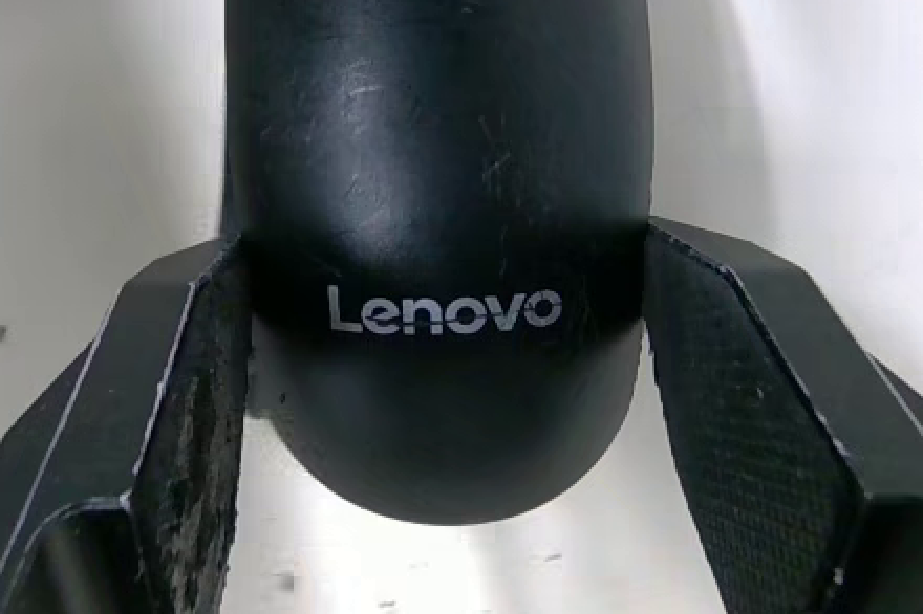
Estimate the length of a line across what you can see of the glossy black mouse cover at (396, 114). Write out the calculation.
Actual size ≈ 5.1 cm
Edges: (227, 114), (651, 114)
Apparent size = 651 − 227 = 424 px
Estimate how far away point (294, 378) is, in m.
0.094
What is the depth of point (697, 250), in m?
0.083
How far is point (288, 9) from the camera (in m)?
0.096
